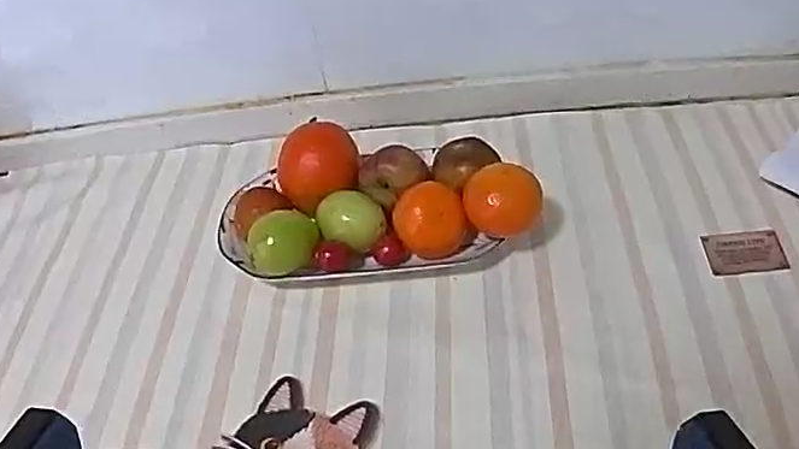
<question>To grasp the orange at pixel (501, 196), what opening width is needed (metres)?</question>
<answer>About 0.063 m.</answer>
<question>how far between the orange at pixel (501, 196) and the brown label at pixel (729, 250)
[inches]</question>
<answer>About 8.4 in.</answer>
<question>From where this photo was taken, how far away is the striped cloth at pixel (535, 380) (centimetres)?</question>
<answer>About 53.9 cm.</answer>
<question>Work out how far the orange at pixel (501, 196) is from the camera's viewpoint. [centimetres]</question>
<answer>About 59.5 cm.</answer>
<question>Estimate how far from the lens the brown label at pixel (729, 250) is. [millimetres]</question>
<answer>About 602 mm.</answer>
